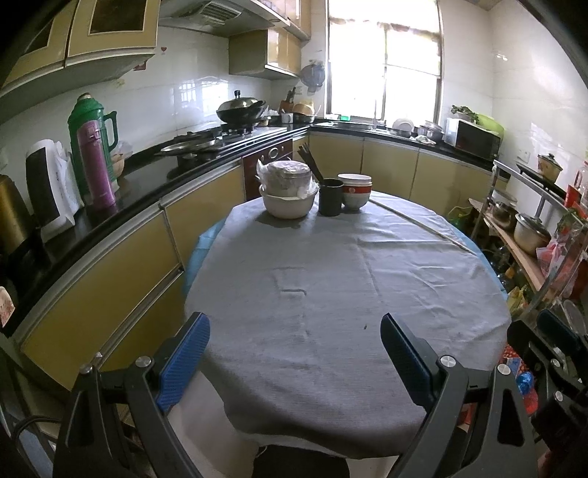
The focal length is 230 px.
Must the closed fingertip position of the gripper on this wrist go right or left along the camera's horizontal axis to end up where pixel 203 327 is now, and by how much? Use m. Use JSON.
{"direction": "left", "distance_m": 0.046}

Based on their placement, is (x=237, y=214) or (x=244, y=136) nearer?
(x=237, y=214)

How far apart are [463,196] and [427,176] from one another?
1.179 ft

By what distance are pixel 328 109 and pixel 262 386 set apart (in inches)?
91.98

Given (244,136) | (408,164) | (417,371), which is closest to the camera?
(417,371)

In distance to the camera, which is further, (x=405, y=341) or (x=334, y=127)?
(x=334, y=127)

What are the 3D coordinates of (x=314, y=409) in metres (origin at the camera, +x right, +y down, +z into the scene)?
(0.030, 0.223, 0.265)

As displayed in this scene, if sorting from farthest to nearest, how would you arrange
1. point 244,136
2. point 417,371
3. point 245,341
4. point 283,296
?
point 244,136 > point 283,296 > point 245,341 > point 417,371

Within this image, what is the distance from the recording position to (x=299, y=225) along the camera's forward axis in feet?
2.14

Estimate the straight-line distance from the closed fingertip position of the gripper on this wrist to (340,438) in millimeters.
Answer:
258

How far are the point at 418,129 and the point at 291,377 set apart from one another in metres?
2.10

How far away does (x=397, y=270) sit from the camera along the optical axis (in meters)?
0.50

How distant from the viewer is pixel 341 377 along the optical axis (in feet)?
1.00

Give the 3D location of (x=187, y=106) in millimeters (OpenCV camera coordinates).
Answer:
(-638, -892, 1055)

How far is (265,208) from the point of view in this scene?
74.4cm

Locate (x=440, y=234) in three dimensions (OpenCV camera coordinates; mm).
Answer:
(488, -60, 630)

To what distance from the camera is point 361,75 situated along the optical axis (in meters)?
1.61

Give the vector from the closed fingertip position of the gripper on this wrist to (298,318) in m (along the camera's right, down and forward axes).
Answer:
(0.010, 0.085, 0.268)

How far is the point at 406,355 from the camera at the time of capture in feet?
0.26

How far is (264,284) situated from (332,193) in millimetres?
367

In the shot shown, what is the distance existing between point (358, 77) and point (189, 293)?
2.31 metres

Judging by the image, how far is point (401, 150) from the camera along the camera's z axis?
4.613 ft

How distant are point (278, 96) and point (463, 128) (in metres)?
1.75

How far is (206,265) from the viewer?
507 millimetres

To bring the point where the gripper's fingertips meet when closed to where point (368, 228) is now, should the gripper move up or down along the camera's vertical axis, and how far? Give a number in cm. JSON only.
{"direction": "up", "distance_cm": 10.5}

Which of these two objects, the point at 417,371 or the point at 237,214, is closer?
the point at 417,371

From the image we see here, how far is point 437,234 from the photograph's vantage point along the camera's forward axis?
2.073ft
